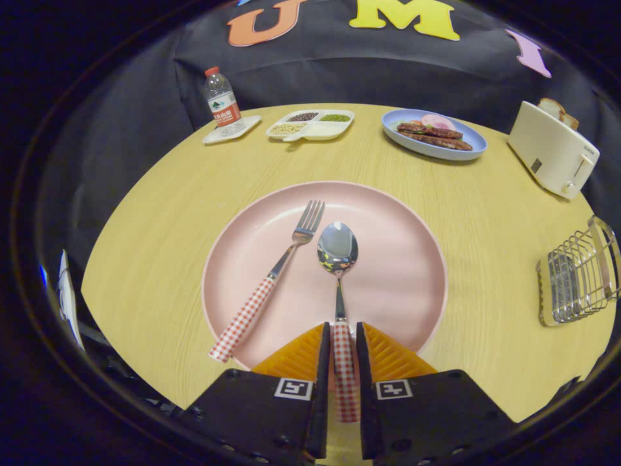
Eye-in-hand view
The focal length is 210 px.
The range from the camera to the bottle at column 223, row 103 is 34 cm.
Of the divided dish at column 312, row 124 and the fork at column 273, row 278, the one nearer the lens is the fork.
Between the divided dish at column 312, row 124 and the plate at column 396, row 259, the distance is 34 cm.
